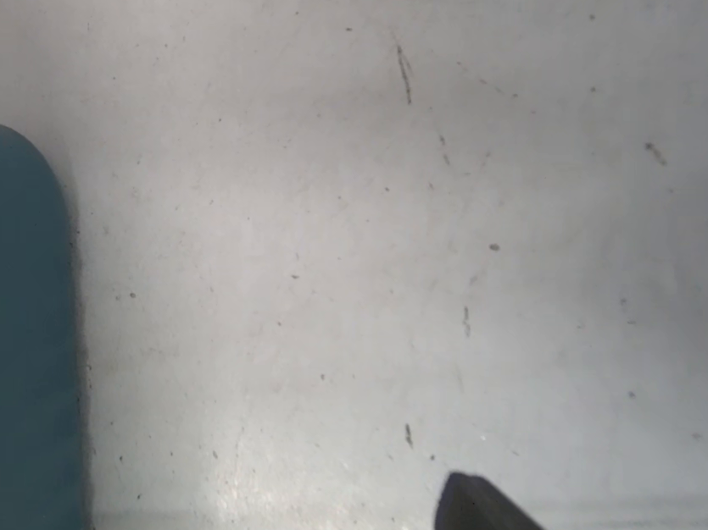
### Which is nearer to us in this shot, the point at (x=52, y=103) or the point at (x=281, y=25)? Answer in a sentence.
Looking at the point at (x=52, y=103) and the point at (x=281, y=25), what sits nearer the lens is the point at (x=281, y=25).

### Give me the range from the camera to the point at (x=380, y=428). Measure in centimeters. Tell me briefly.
The depth of the point at (x=380, y=428) is 16.6 cm.

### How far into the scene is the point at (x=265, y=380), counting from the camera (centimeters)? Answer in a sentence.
The picture puts the point at (x=265, y=380) at a depth of 17.4 cm.

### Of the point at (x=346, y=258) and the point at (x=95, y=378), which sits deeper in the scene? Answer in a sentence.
Comparing the point at (x=346, y=258) with the point at (x=95, y=378), the object at greater depth is the point at (x=95, y=378).

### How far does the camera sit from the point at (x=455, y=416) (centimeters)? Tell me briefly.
The depth of the point at (x=455, y=416) is 16.0 cm.

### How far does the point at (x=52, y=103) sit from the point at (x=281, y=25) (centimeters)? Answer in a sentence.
A string stretched from the point at (x=281, y=25) to the point at (x=52, y=103) would measure 9.3 cm.

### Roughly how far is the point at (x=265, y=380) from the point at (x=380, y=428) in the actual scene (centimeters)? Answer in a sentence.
The distance separating the point at (x=265, y=380) and the point at (x=380, y=428) is roughly 3.3 cm.

